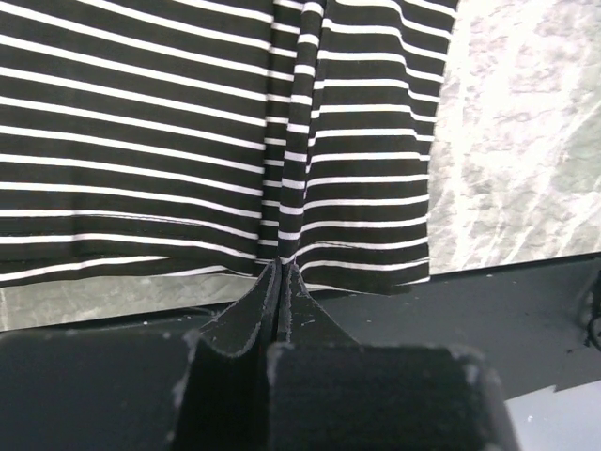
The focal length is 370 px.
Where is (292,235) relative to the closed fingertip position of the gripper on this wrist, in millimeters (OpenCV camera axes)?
(3, -14, 15)

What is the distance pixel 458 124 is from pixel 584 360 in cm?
26.3

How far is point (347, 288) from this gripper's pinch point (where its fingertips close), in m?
0.05

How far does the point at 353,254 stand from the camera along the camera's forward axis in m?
0.19

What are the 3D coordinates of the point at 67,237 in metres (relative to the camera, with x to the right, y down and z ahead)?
(-0.096, 0.004, 0.151)

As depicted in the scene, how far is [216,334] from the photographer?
0.252 feet

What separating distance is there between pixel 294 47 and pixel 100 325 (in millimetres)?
154

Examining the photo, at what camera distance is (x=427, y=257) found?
0.636 ft

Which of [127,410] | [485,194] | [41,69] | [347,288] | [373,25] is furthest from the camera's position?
[485,194]

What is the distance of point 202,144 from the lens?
0.528 ft

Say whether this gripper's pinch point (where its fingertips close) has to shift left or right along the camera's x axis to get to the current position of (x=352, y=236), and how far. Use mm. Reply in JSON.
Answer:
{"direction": "right", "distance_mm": 33}

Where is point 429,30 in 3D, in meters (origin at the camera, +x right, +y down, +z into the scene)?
(0.064, -0.097, 0.179)

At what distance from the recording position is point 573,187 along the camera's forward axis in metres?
0.25

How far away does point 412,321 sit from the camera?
235 mm

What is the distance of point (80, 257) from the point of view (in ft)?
0.51

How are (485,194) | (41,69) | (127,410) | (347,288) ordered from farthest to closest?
(485,194) → (347,288) → (41,69) → (127,410)

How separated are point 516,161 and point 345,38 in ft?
0.46

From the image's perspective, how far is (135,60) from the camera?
14.3cm

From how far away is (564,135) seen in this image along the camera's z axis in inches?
9.32

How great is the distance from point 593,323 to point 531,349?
0.201 ft

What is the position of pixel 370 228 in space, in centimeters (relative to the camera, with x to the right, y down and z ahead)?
(3.5, 0.0, 18.3)

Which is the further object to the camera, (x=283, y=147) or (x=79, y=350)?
(x=283, y=147)

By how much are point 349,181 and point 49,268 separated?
0.449ft

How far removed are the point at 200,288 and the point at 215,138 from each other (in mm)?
73

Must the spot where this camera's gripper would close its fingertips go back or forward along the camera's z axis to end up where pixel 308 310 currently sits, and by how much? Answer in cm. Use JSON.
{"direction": "back", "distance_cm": 5.4}

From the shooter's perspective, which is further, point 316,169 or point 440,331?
point 440,331
